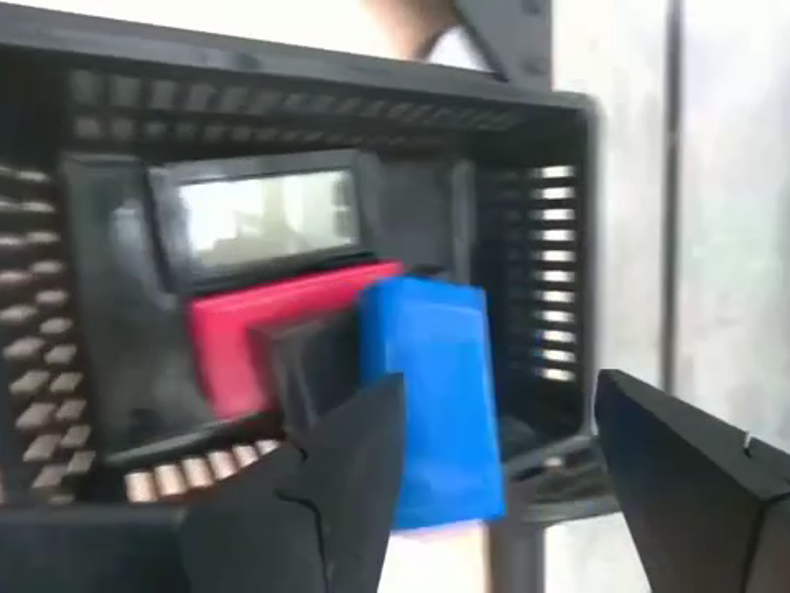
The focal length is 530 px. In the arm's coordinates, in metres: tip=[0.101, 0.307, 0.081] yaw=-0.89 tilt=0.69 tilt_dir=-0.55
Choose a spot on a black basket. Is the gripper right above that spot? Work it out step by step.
Black basket: pixel (28, 247)
Going straight down, the gripper lands at: (424, 365)
Offset right in the picture ≈ -0.076 m
Offset up in the picture ≈ 0.031 m
Picture right, in the arm's axes = (cos(yaw), sin(yaw)) = (cos(-0.89), sin(-0.89)) = (0.629, -0.777)
Picture up, in the arm's axes = (-sin(yaw), cos(yaw)) = (0.777, 0.629)
Move = offset right × picture right + offset up × picture up = -0.076 × (0.629, -0.777) + 0.031 × (0.777, 0.629) = (-0.024, 0.079) m
Target = tip + move = (0.101, 0.307) + (-0.024, 0.079) = (0.077, 0.386) m
Length of the move = √((-0.024)² + 0.079²) = 0.083 m
Lined up (within 0.02 m)? 0.083 ≥ 0.02, so no
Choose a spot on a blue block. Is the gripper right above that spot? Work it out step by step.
Blue block: pixel (430, 396)
Going straight down, the gripper lands at: (424, 365)
Offset right in the picture ≈ 0.001 m
Offset up in the picture ≈ -0.007 m
Picture right, in the arm's axes = (cos(yaw), sin(yaw)) = (cos(-0.89), sin(-0.89)) = (0.629, -0.777)
Picture up, in the arm's axes = (-sin(yaw), cos(yaw)) = (0.777, 0.629)
Move = offset right × picture right + offset up × picture up = 0.001 × (0.629, -0.777) + (-0.007) × (0.777, 0.629) = (-0.005, -0.005) m
Target = tip + move = (0.101, 0.307) + (-0.005, -0.005) = (0.096, 0.302) m
Length of the move = √((-0.005)² + (-0.005)²) = 0.007 m
Lined up (within 0.02 m)? 0.007 < 0.02, so yes
